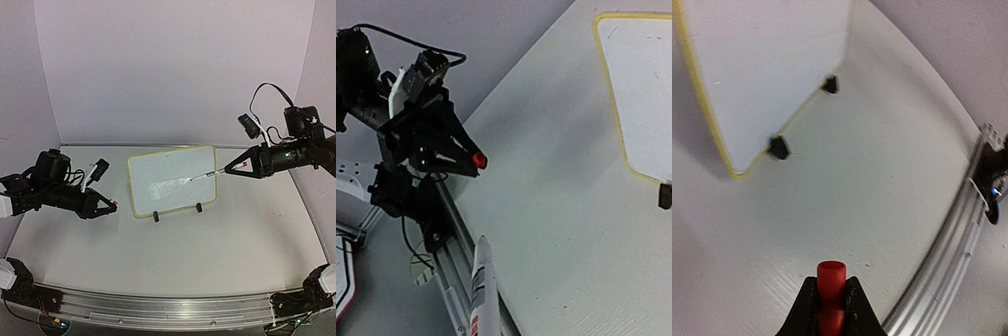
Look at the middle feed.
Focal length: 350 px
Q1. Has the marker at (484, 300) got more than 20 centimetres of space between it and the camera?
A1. No.

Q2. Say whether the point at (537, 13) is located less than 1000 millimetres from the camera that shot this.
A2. Yes.

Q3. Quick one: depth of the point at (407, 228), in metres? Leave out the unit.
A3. 0.751

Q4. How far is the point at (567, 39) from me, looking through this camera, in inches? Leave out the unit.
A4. 27.7

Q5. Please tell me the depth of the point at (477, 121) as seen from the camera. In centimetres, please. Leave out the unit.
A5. 78.6

